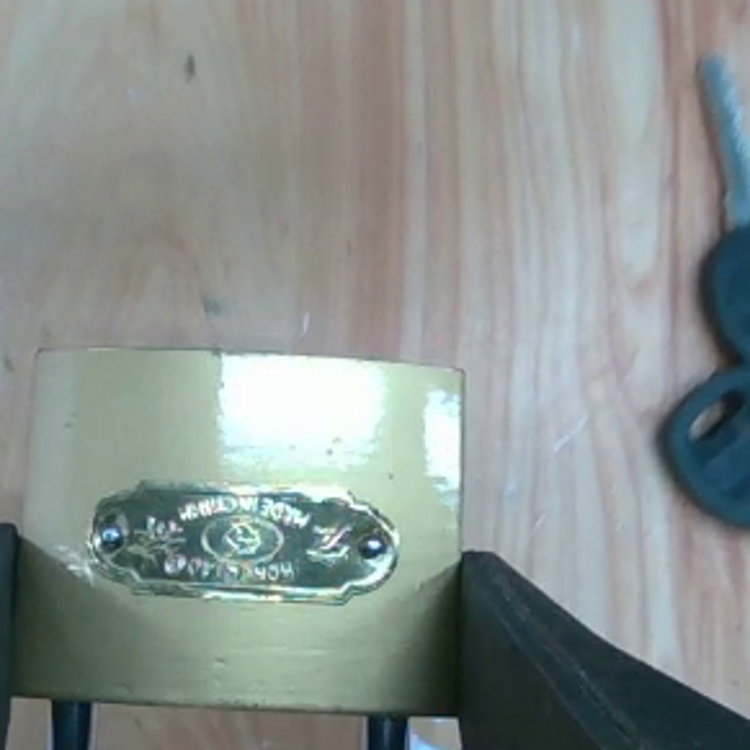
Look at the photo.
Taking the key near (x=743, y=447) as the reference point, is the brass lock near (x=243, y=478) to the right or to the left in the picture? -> left
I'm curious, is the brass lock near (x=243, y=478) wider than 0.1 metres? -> no
